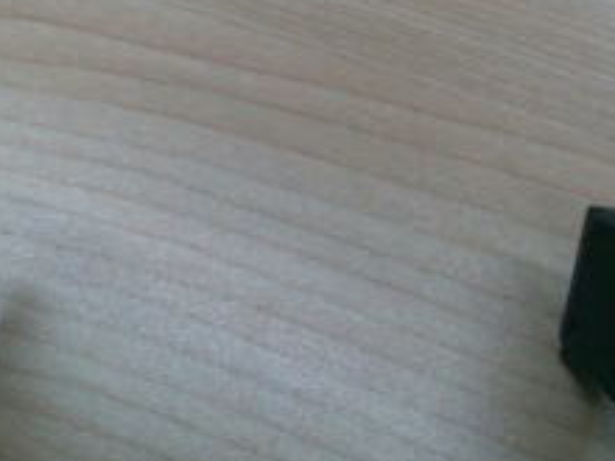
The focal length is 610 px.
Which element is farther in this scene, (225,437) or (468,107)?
(468,107)

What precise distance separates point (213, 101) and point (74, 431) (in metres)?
0.063

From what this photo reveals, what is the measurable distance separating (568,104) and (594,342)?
0.183 feet

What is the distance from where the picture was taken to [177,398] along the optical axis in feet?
0.305

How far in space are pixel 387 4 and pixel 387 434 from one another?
8.5cm

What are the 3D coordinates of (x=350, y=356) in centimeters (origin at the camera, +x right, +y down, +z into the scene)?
(0.6, 2.0, 9.9)

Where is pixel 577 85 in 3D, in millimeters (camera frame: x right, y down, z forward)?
(52, -29, 126)

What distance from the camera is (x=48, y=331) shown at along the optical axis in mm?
94

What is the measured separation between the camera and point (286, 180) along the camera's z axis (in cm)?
11.0

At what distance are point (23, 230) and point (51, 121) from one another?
0.022 metres

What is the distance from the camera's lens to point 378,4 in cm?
12.9

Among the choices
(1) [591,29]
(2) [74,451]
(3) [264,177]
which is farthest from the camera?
(1) [591,29]

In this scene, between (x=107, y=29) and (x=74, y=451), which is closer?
(x=74, y=451)

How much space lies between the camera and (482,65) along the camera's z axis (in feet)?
0.411

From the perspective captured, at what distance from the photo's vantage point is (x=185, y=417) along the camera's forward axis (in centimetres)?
9.2

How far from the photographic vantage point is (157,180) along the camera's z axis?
0.349ft

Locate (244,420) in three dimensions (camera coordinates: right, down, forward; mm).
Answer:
(-10, 29, 93)

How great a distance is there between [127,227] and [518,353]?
0.220 feet

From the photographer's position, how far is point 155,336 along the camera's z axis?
0.096m

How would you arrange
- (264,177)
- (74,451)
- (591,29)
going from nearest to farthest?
(74,451)
(264,177)
(591,29)

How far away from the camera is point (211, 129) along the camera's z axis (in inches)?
4.40

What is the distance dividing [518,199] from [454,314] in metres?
0.026

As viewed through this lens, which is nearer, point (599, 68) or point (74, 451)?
point (74, 451)
